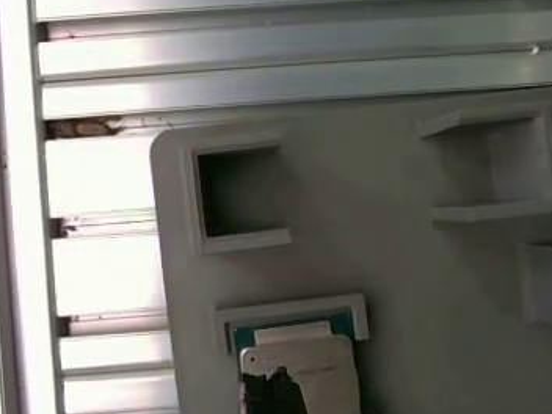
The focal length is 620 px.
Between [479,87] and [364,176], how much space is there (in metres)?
0.062

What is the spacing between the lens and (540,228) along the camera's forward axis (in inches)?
10.08

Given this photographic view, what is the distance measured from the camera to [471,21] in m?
0.260

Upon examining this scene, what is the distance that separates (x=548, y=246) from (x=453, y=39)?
91 millimetres

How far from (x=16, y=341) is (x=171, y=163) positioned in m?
0.096

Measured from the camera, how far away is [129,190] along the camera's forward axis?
248mm

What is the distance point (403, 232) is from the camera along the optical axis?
0.250 m

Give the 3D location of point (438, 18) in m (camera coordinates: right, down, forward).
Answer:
(0.067, -0.078, 0.258)

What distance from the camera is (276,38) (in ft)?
0.829

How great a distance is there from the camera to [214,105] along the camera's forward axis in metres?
0.250

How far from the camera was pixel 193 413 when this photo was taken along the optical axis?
24.3cm

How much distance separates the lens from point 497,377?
255 mm

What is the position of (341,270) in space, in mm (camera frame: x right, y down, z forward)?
(25, 25, 248)

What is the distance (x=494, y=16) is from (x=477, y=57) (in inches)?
0.74
